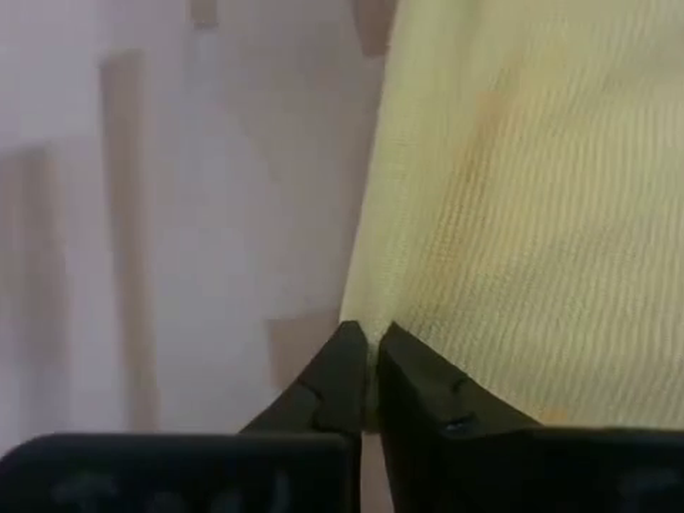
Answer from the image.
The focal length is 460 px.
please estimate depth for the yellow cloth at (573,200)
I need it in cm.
12.4 cm
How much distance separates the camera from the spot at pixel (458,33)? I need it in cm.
13.4 cm
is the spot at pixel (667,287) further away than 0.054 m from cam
yes
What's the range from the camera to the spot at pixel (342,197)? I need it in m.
0.129 m
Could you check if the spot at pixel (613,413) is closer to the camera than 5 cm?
no
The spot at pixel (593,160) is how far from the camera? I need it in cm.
12.6 cm
